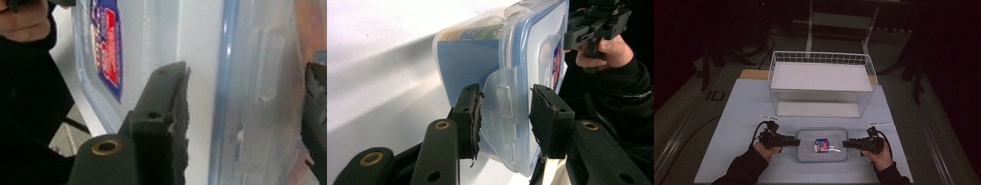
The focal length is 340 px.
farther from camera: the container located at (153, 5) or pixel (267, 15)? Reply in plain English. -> The container located at (153, 5) is further away.
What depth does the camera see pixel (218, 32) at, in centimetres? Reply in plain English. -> About 8.9 centimetres.
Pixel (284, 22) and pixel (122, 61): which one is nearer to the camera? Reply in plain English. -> I'd say pixel (284, 22).
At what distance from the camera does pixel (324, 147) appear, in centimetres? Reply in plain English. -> Pixel (324, 147) sits about 8.2 centimetres away.
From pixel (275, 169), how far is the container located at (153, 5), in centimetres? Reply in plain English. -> approx 8.0 centimetres
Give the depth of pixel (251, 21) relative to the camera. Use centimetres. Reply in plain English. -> Somewhere near 8.2 centimetres.
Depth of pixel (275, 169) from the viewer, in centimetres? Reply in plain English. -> It's 11.1 centimetres away.
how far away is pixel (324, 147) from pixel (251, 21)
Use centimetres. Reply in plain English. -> 3.6 centimetres or so.
